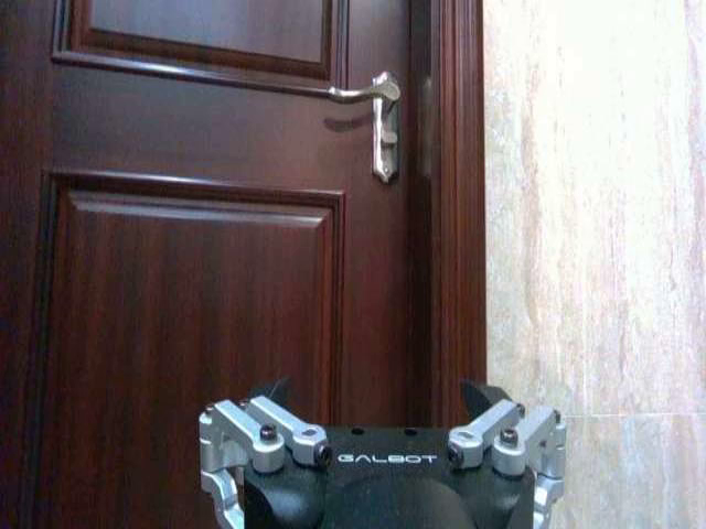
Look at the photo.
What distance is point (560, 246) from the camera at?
0.544 m
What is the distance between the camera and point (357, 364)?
0.571 m
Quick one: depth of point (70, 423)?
0.491 m
